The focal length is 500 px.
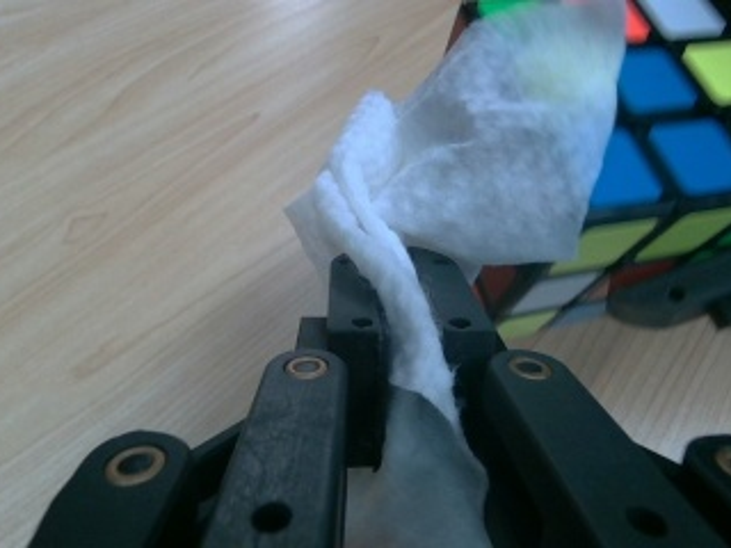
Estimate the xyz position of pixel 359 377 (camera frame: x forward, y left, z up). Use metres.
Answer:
(0.082, 0.001, -0.017)

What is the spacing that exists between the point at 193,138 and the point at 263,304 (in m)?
0.10

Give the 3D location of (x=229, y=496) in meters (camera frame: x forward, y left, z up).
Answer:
(0.051, 0.014, -0.023)

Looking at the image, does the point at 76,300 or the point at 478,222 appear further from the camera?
the point at 76,300

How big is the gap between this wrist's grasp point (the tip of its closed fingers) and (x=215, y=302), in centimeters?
10.5

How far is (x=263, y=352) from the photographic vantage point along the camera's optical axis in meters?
0.19

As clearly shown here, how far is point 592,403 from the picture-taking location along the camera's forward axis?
6.6 centimetres

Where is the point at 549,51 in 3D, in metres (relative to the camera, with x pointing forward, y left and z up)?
(0.099, -0.036, 0.044)

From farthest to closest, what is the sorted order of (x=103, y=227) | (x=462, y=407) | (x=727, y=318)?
(x=103, y=227) → (x=727, y=318) → (x=462, y=407)

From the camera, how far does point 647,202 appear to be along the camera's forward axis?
0.08 metres

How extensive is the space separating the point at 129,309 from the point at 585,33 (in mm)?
176

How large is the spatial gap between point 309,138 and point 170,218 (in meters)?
0.08

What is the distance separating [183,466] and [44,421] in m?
0.14

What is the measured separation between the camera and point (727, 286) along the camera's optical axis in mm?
102

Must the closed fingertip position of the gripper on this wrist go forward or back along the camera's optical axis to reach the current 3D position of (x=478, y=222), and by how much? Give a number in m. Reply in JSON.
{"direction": "back", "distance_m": 0.022}

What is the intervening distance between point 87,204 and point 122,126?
0.05 meters

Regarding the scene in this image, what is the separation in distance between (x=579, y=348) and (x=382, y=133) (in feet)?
0.46

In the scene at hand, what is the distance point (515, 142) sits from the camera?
9.8cm

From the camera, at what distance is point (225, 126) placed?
0.817 ft

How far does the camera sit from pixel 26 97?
248 mm

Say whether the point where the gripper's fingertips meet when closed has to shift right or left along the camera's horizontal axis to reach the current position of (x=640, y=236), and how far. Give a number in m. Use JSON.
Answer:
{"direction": "right", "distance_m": 0.046}

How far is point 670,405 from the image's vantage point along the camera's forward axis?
192 millimetres

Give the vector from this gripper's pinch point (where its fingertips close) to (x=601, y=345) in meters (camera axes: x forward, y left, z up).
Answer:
(0.089, -0.090, -0.021)

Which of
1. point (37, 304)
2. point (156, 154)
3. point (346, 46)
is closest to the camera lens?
point (37, 304)

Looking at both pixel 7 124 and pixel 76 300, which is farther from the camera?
pixel 7 124

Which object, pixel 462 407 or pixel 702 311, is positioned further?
pixel 702 311

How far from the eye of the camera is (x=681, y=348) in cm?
20.6
